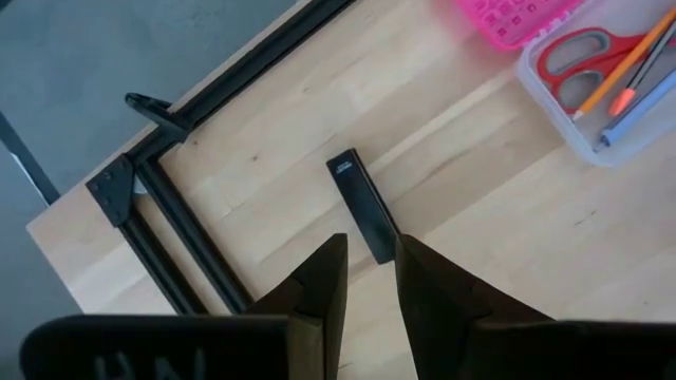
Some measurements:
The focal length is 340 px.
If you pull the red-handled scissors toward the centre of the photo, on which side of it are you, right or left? left
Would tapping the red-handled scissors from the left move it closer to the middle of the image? no
